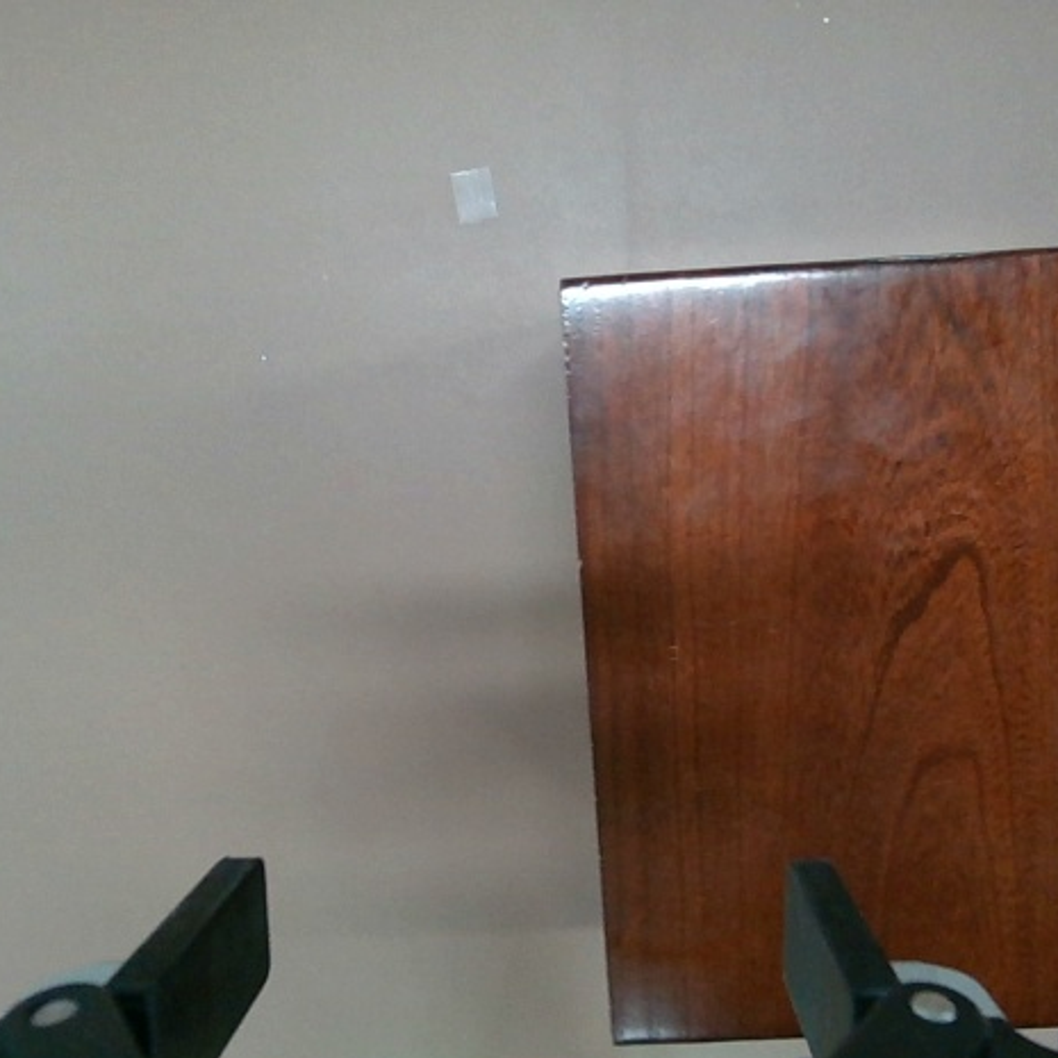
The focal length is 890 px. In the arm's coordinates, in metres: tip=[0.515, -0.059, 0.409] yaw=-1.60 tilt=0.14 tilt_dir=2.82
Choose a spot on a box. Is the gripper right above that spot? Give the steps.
Box: pixel (895, 640)
Where the gripper would land: (577, 596)
Error right in the picture: about 0.132 m
Error up in the picture: about -0.020 m
Picture right, in the arm's axes = (cos(yaw), sin(yaw)) = (cos(-1.60), sin(-1.60)) = (-0.029, -1.000)
Picture up, in the arm's axes = (-sin(yaw), cos(yaw)) = (1.000, -0.029)
Move = error right * picture right + error up * picture up = 0.132 * (-0.029, -1.000) + (-0.020) * (1.000, -0.029) = (-0.024, -0.131) m
New position = tip + move = (0.515, -0.059) + (-0.024, -0.131) = (0.491, -0.190) m
Distance to move = sqrt((-0.024)^2 + (-0.131)^2) = 0.133 m
Lined up (within 0.02 m)? 0.133 >= 0.02, so no
